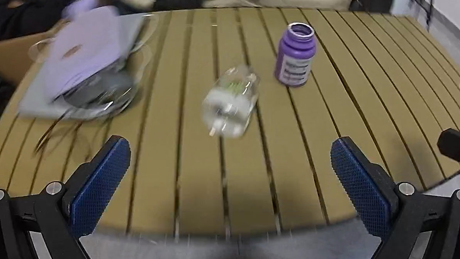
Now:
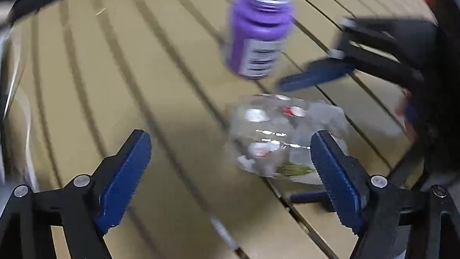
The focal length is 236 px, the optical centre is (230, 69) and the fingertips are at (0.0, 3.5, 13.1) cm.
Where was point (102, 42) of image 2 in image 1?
[209, 42]
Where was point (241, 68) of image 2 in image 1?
[280, 75]
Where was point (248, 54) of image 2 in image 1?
[284, 65]
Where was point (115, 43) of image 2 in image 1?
[215, 44]
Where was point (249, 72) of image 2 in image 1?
[283, 79]
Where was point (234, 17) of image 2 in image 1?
[280, 41]
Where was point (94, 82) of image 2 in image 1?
[195, 60]
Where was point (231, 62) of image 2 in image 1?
[276, 71]
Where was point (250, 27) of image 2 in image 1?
[287, 48]
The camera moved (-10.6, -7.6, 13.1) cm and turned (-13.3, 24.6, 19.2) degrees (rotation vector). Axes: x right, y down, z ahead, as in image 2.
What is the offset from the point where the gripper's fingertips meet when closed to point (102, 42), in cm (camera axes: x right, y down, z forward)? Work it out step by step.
Same point in image 1: (209, 42)
Lens distortion: too large to triangulate
Estimated depth ≈ 27.0 cm
Right of the camera ≈ -16.4 cm
Down from the camera ≈ -3.4 cm
Offset = (right, down, depth) − fingertips = (-16.4, -3.4, 27.0) − (0.0, 3.5, 13.1) = (-16.4, -6.9, 13.9) cm
Between the fingers? no
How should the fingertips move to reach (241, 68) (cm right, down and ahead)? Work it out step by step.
Same point in image 1: (280, 75)
Lens distortion: small
Corrected for the turn = (280, 75) rotated by (13.3, -24.6, -19.2) degrees = (168, 20)
Parallax in x = 168 − 241 = -73 px
Pixels from centre = 168 − 230 = -62 px
Depth = (focal length × move right − pixels from centre × move ahead) ÷ parallax = (236 × (-10.6) − (-62) × 13.1) ÷ (-73) = (-2501.6 − (-812.2)) ÷ (-73) = -1689.4 ÷ (-73) = 23.1 cm
Right of the camera = (x − centre x) × depth ÷ focal length = (241 − 230) × 23.1 ÷ 236 = 1.1 cm
Down from the camera = (y − centre y) × depth ÷ focal length = (68 − 69) × 23.1 ÷ 236 = -0.1 cm
Offset = (right, down, depth) − fingertips = (1.1, -0.1, 23.1) − (0.0, 3.5, 13.1) = (1.1, -3.6, 10.0) cm
Between the fingers? no
